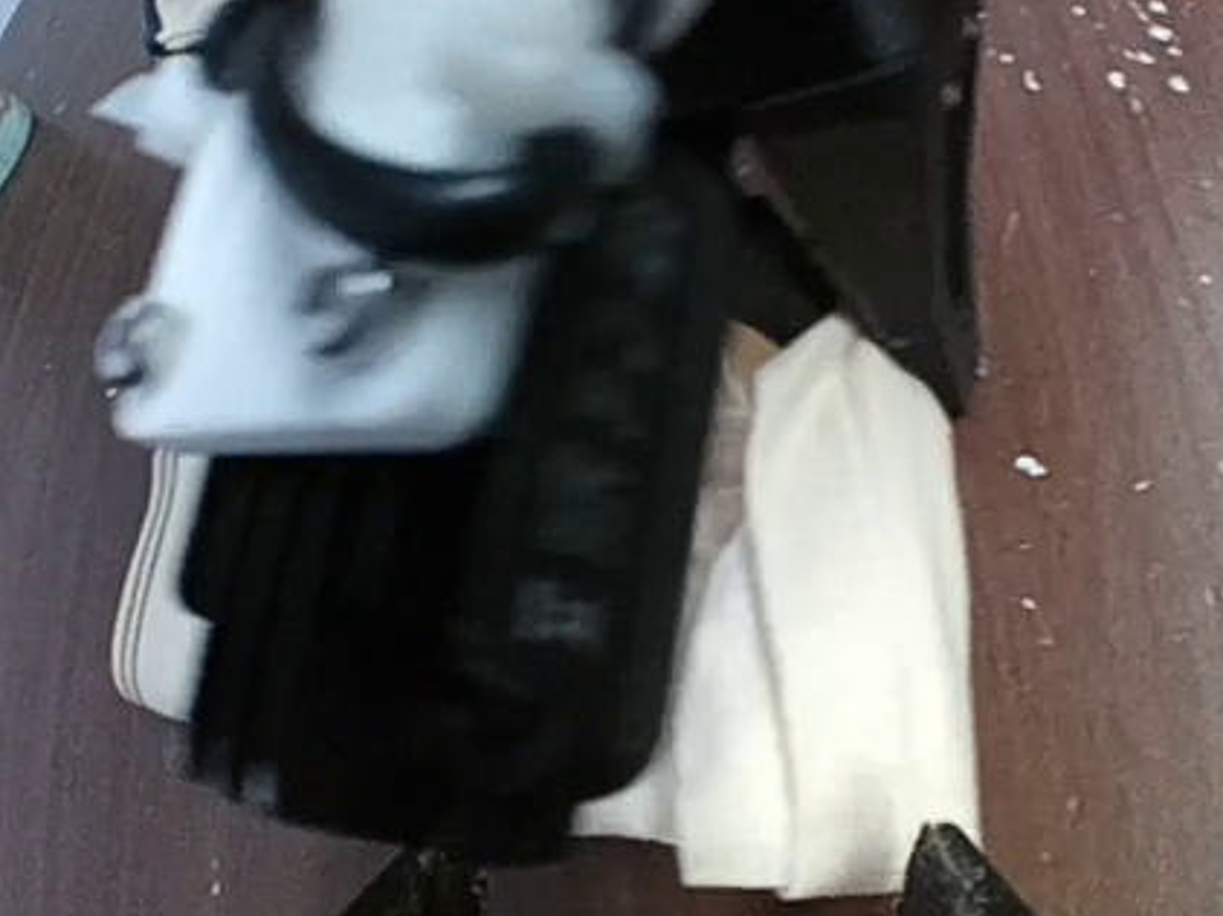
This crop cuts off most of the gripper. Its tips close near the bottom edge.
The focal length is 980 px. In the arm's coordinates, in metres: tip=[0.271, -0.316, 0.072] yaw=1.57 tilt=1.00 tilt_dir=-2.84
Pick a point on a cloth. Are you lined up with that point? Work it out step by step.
Cloth: pixel (818, 740)
Spot straight below the gripper: (685, 876)
Gap right in the picture ≈ 0.009 m
Gap up in the picture ≈ 0.017 m
Picture right, in the arm's axes = (cos(yaw), sin(yaw)) = (cos(1.57), sin(1.57)) = (0.001, 1.000)
Picture up, in the arm's axes = (-sin(yaw), cos(yaw)) = (-1.000, 0.001)
Move = gap right · picture right + gap up · picture up = 0.009 · (0.001, 1.000) + 0.017 · (-1.000, 0.001) = (-0.017, 0.009) m
Target = tip + move = (0.271, -0.316) + (-0.017, 0.009) = (0.254, -0.307) m
Distance to move = √((-0.017)² + 0.009²) = 0.019 m
Lined up (within 0.02 m)? 0.019 < 0.02, so yes
